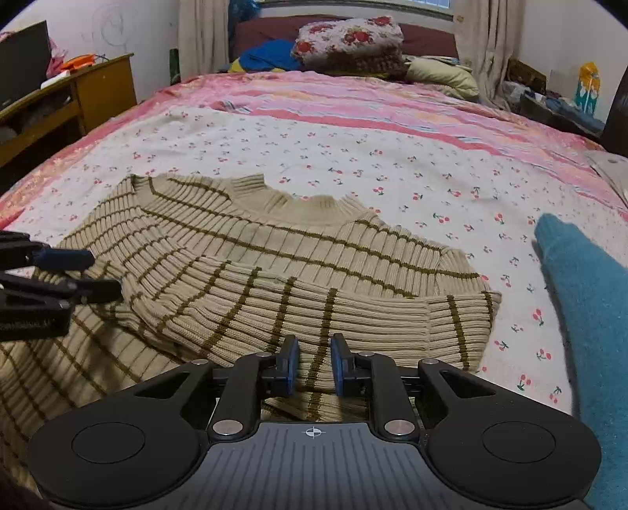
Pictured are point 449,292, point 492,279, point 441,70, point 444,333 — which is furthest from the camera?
point 441,70

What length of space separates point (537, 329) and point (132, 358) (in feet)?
1.029

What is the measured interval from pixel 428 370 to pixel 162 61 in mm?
2639

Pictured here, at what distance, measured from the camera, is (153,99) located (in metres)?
0.782

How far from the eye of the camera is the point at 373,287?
0.209 m

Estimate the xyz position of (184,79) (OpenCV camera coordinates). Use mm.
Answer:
(-992, -1453, 1715)

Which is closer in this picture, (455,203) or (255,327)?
(255,327)

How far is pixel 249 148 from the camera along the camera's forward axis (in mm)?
405

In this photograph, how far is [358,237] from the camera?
242mm

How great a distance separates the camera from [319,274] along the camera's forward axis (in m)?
0.215

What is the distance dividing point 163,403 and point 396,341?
0.424ft

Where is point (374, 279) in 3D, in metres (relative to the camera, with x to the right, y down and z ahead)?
(0.044, 0.007, 0.214)

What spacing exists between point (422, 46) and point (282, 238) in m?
1.919

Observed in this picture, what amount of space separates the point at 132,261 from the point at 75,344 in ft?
0.270

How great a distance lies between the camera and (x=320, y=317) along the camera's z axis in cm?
17.3

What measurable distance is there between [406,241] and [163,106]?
2.672 feet

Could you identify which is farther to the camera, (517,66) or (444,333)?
(517,66)

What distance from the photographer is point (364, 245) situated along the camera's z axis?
0.237m

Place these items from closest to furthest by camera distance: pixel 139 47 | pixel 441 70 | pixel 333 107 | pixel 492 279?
1. pixel 492 279
2. pixel 333 107
3. pixel 441 70
4. pixel 139 47

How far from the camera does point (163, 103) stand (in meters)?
0.703

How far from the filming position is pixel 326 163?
37.1 centimetres

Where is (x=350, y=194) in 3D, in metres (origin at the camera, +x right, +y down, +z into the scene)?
(0.040, -0.085, 0.317)

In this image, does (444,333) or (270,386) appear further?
(444,333)
